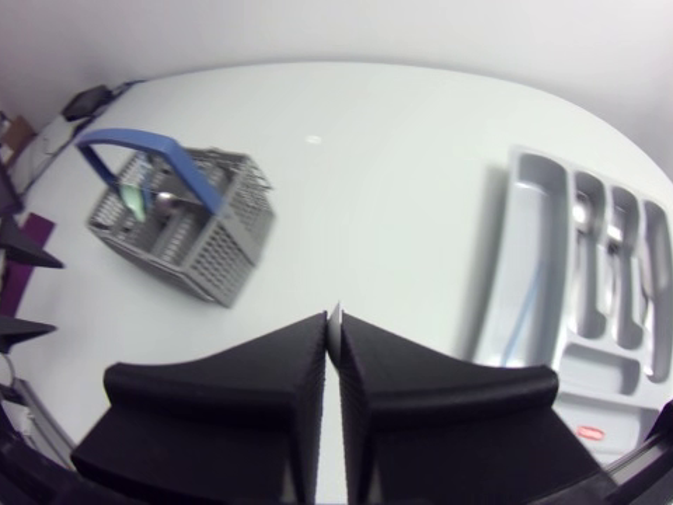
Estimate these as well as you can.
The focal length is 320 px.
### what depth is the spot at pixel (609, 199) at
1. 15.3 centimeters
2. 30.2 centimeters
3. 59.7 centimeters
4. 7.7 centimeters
2. 30.2 centimeters

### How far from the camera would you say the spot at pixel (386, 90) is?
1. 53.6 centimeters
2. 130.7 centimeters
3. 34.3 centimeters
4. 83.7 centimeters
1. 53.6 centimeters

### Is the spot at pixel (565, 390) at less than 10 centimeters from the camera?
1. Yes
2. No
2. No

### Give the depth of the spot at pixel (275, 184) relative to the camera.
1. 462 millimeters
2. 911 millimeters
1. 462 millimeters

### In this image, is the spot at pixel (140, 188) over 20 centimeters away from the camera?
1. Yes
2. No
1. Yes

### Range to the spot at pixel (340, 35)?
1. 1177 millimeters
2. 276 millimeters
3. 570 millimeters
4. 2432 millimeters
3. 570 millimeters

